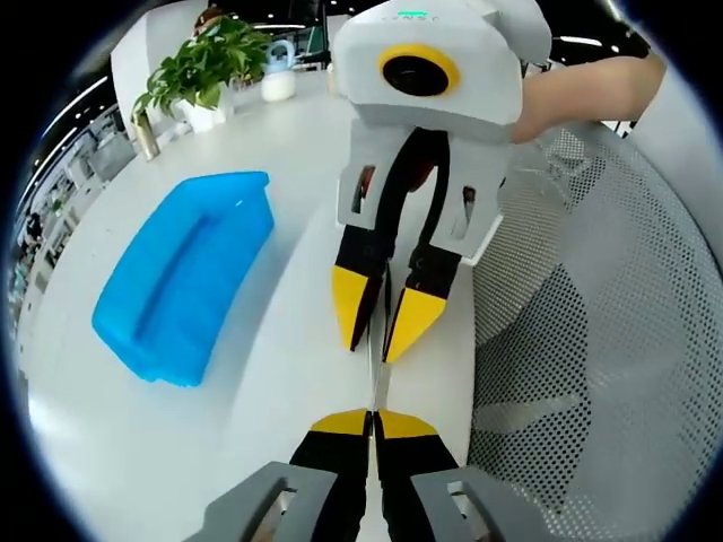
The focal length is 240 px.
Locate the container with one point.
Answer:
[186,277]

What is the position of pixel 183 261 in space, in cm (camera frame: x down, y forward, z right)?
(-3.2, 17.4, -18.5)

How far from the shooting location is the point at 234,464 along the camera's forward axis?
3.99 inches

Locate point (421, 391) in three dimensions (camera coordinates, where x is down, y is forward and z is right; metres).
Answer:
(0.059, 0.134, 0.028)

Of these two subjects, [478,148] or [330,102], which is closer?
[478,148]

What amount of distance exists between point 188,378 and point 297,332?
8.4cm

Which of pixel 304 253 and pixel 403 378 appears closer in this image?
pixel 403 378

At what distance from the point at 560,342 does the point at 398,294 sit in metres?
0.123

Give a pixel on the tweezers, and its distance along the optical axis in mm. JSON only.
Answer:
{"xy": [375, 375], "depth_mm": 138}

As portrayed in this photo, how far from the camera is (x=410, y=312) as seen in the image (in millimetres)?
120

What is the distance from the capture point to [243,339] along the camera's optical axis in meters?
0.145

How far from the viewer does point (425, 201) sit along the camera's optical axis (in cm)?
22.3

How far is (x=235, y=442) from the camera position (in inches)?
4.32

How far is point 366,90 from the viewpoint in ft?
0.242

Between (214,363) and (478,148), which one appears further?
(214,363)

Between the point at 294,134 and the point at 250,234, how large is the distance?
10.63 inches

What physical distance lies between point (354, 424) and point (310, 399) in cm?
5.2

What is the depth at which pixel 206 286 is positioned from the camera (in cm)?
12.2

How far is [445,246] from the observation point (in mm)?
109
